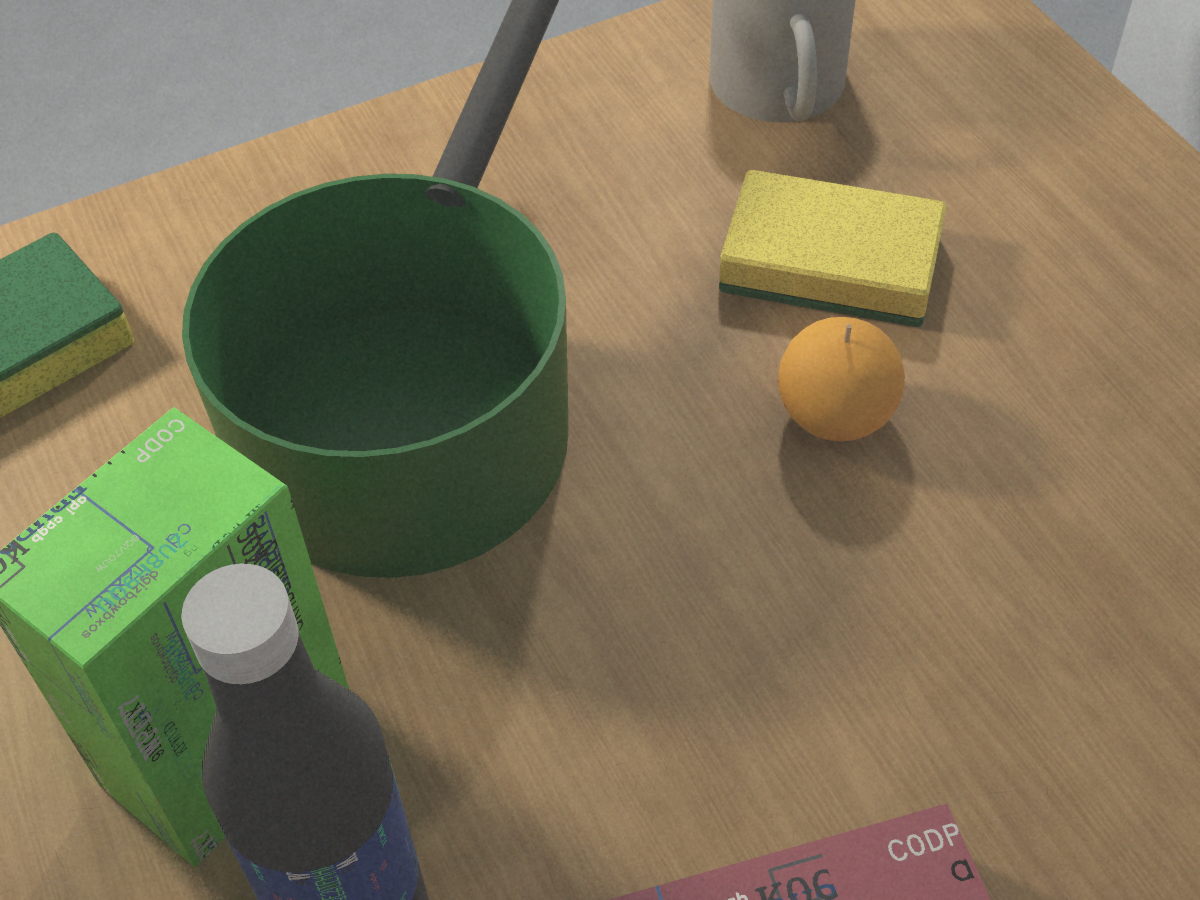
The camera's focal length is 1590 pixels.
Say whether pixel [940, 234] is located less than 200 centimeters from the camera that shot this. Reply YES or NO. YES
What's the camera's distance to the mug at [780, 56]? The mug at [780, 56] sits about 87.7 centimeters away.
The sponge at [832, 247] or the bottle at [293, 754]: which one is farther away from the camera? My answer is the sponge.
Check: the pot at [396, 348] nearer than 50 centimeters to camera? Reply YES or NO. NO
How distant is pixel [43, 198] from pixel [689, 452]? Best guess: 155.9 centimeters.
Which is closer: pixel [1075, 1], pixel [320, 317]? Pretty sure it's pixel [320, 317].
Relative to pixel [689, 452], how far back does pixel [43, 198] sit? Around 131.3 centimeters deeper.
